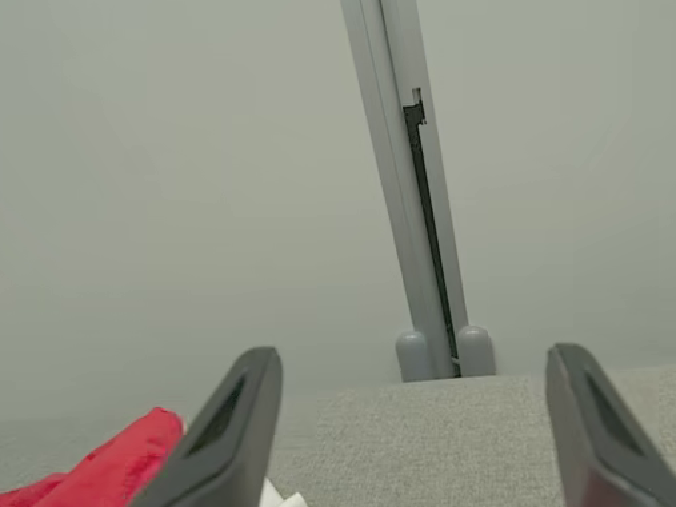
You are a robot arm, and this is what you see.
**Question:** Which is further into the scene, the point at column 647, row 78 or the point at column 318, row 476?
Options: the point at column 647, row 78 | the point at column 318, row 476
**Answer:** the point at column 647, row 78

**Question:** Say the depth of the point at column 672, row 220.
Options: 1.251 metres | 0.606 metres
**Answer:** 0.606 metres

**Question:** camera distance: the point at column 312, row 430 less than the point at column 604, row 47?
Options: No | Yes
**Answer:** Yes

